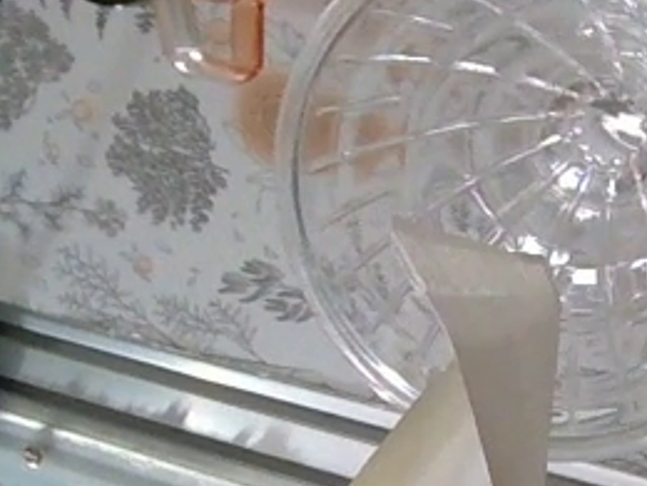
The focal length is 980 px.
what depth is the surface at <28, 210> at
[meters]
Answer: Roughly 0.477 m
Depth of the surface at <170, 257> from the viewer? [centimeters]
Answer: Roughly 44.7 cm
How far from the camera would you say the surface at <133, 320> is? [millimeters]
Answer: Roughly 468 mm
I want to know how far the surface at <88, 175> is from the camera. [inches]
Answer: Roughly 17.9 in
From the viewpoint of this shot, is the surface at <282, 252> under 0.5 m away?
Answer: Yes
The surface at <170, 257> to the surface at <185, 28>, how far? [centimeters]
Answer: Roughly 10.2 cm
